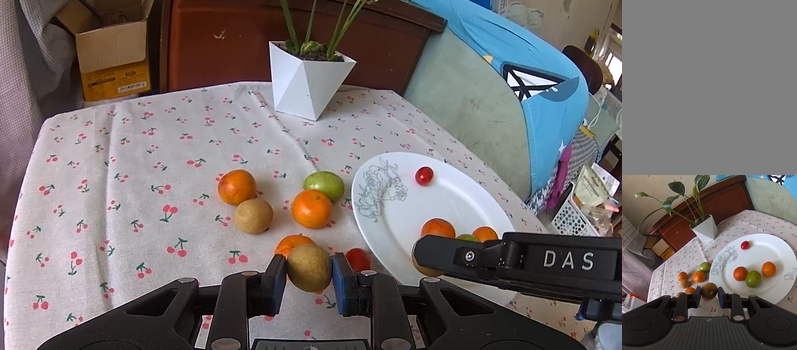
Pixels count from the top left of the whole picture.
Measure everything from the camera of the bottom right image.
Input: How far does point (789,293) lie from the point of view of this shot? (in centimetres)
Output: Somewhere near 13.3 cm.
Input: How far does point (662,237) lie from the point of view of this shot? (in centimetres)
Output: Somewhere near 41.6 cm.
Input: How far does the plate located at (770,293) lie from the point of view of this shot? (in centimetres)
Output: Somewhere near 14.6 cm.
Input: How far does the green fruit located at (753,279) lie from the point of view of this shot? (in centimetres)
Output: Somewhere near 16.3 cm.
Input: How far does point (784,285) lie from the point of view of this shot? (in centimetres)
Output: Somewhere near 13.7 cm.
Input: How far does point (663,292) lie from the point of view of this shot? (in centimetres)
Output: Somewhere near 31.6 cm.
